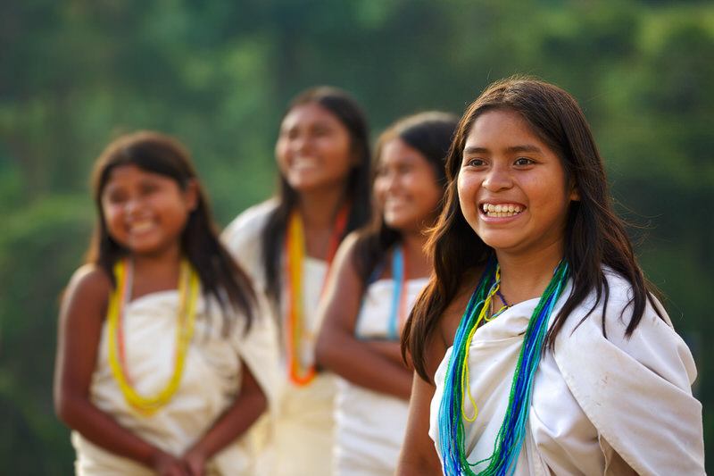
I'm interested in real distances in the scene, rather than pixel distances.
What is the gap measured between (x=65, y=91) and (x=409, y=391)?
13379mm

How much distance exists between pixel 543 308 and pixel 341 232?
460cm

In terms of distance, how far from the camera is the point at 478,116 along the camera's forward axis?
4.45 metres

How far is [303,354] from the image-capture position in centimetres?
851

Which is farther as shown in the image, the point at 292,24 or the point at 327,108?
the point at 292,24

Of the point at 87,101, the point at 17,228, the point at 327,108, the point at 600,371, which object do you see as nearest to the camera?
the point at 600,371

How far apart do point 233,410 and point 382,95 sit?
43.2ft

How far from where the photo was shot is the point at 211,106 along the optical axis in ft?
67.5

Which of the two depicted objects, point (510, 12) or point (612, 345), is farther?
point (510, 12)

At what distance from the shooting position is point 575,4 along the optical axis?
19672 millimetres

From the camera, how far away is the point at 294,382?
848cm

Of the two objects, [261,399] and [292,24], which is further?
[292,24]

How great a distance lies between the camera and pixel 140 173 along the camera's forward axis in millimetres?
7437

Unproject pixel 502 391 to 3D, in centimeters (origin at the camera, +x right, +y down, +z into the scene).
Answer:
(34, 36, 431)

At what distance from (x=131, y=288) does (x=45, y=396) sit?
7.92 meters

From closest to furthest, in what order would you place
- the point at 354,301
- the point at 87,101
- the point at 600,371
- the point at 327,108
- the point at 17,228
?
the point at 600,371 → the point at 354,301 → the point at 327,108 → the point at 17,228 → the point at 87,101

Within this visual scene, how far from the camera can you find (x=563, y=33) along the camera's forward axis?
19.3 m

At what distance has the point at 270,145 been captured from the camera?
66.2ft

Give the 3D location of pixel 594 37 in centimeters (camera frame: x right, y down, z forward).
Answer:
(248, -209, 1900)

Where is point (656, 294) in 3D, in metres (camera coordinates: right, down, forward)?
(0.74, 0.14, 4.49)

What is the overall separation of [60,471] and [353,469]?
7.87 m

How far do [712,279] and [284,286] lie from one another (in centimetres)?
863

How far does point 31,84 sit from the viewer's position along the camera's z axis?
1883 centimetres
